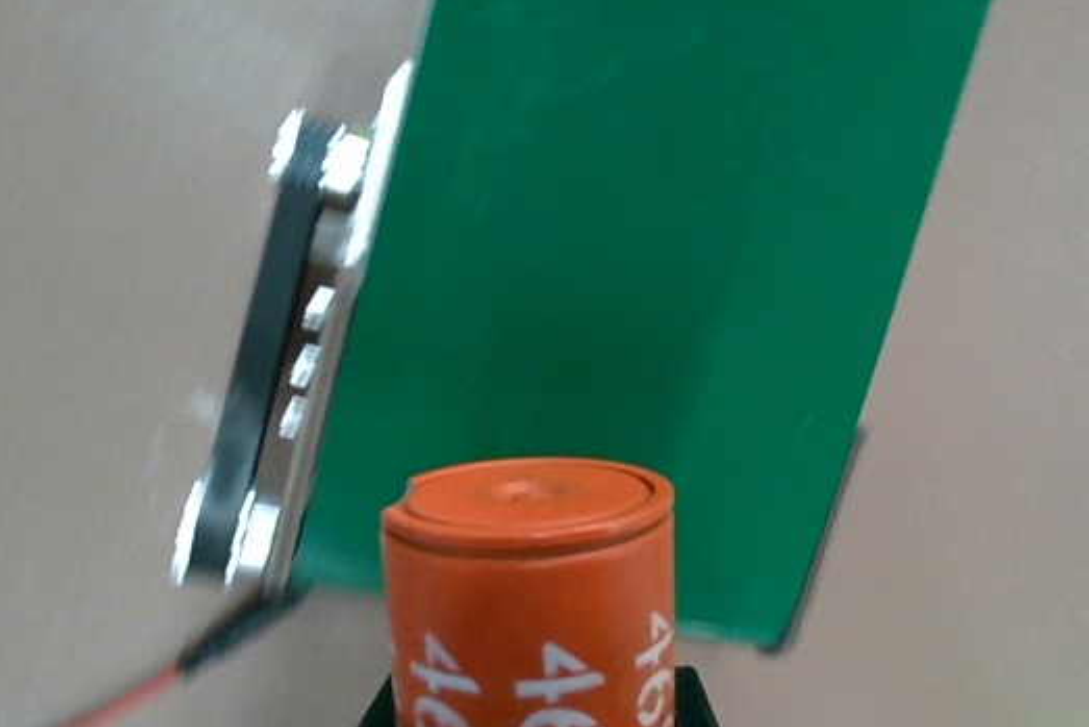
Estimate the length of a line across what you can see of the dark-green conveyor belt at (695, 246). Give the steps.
Real size ≈ 14.3 cm
Opposite edges: (395, 169), (893, 297)
Size in the image = √((893 − 395)² + (297 − 169)²) = 514 px
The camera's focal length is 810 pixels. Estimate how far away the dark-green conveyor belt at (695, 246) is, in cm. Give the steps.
Depth = focal length × real size / size in the image = 810 × 14.3 / 514 = 22.5 cm
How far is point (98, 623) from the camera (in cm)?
26.1
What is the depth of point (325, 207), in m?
0.221
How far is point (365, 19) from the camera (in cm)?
24.9
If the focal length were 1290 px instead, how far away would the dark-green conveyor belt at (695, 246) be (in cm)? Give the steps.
Depth = focal length × real size / size in the image = 1290 × 14.3 / 514 = 35.9 cm
